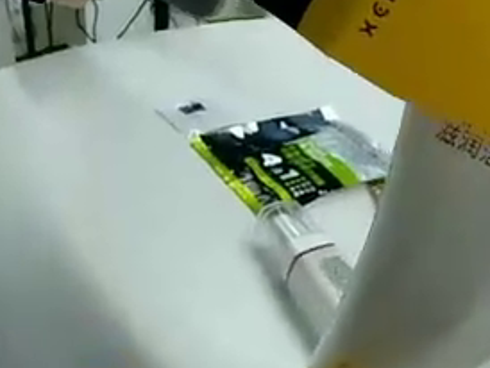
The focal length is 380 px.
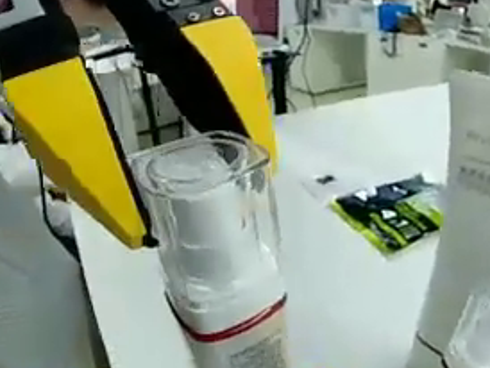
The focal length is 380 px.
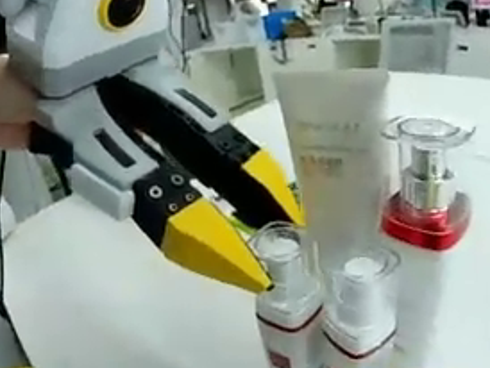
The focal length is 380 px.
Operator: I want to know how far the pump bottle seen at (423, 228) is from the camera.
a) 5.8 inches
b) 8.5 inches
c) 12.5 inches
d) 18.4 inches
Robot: a
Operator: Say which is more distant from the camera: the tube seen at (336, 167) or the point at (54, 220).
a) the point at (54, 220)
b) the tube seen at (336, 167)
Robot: a
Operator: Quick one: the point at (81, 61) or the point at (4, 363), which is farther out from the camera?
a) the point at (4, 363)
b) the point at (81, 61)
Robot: a
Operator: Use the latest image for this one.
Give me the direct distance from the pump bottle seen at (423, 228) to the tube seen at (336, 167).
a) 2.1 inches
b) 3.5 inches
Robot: a
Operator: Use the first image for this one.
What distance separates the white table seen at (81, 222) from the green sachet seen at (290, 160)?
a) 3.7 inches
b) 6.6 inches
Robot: b
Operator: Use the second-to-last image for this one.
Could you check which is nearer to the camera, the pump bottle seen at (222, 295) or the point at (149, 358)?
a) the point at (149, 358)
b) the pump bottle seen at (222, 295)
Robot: b
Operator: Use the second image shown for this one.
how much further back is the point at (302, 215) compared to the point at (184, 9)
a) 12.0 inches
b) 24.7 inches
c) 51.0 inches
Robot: a
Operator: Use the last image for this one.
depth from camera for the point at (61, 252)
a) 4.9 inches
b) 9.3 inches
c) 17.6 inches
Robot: c
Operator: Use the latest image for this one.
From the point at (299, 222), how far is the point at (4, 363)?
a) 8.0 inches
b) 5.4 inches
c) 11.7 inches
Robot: c
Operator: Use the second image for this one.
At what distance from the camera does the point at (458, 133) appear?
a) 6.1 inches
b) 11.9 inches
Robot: a
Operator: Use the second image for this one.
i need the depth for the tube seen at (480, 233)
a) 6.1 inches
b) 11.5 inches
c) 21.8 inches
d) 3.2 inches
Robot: a
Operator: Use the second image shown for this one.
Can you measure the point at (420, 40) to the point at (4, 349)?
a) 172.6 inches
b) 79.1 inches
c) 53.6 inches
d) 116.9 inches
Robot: d
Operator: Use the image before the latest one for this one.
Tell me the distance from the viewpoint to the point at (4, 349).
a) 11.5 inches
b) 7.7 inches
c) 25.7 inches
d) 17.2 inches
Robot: b
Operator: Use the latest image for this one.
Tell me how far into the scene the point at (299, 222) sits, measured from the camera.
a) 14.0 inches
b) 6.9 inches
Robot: b
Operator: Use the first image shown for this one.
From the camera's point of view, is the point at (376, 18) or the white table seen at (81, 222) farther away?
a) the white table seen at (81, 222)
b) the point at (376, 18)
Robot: a
